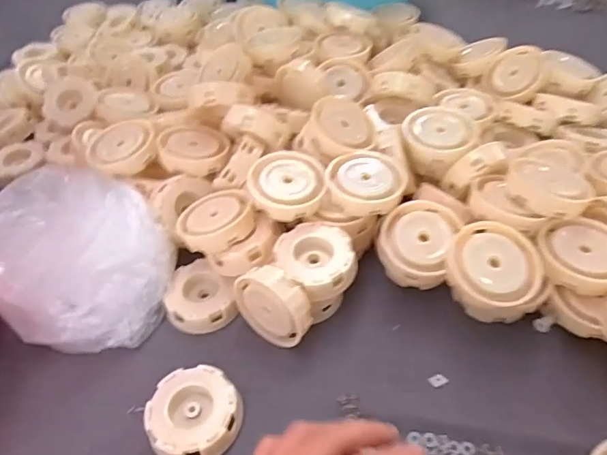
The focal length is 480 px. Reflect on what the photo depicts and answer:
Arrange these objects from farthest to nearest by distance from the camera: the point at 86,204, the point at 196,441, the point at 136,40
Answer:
the point at 136,40, the point at 86,204, the point at 196,441

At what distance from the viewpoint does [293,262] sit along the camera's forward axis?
37.9 centimetres

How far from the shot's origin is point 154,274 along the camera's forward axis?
406 millimetres

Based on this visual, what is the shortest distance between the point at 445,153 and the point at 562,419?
234mm

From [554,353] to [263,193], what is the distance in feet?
0.865

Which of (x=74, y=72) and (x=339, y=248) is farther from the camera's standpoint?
(x=74, y=72)

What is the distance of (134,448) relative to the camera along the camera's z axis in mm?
343

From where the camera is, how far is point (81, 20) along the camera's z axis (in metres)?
0.776

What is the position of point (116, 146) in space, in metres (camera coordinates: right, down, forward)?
(-0.180, -0.078, 0.460)

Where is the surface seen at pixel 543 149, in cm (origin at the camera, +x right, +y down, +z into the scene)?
(22.8, -7.4, 45.4)

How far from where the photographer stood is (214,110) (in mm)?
502

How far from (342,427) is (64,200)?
0.297 m

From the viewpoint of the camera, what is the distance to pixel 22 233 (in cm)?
35.7

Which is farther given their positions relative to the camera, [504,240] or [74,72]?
[74,72]

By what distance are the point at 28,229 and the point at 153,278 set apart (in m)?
0.101

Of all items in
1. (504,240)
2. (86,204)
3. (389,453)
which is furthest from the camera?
(86,204)

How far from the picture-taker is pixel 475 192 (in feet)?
1.332

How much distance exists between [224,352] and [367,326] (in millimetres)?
122

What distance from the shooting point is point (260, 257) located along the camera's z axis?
39.9cm

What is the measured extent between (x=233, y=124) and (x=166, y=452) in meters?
0.287

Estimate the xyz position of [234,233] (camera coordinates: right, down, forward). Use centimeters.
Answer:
(-5.8, 0.5, 39.8)

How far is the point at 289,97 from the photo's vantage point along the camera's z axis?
53.4cm

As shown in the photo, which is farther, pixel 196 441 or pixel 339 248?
pixel 339 248
